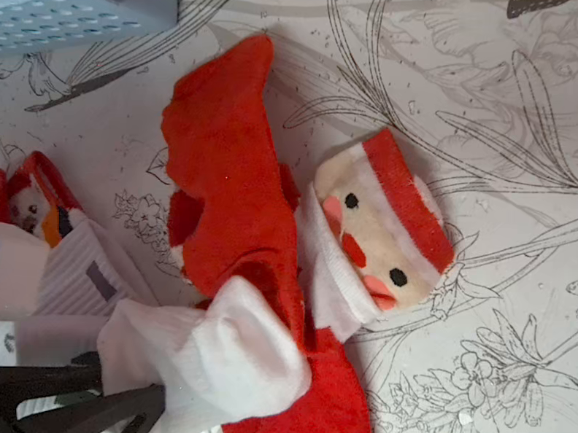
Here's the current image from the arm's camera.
Prompt: Before I do anything, I need to know how wide the Santa-face sock at (x=384, y=233) is. Give it in centimeters.
Response: 6.5 cm

Prompt: Need depth of the white sock at (x=225, y=356) from the camera. Give it in centimeters.
Response: 22.2 cm

Prompt: How far does the long red sock at (x=233, y=172) lie from the point of view of this shot? Give it in centimeters.
Response: 22.2 cm

Prompt: I'd like the distance from the camera to the Santa-face sock at (x=384, y=233). Give it in centimeters.
Response: 21.5 cm

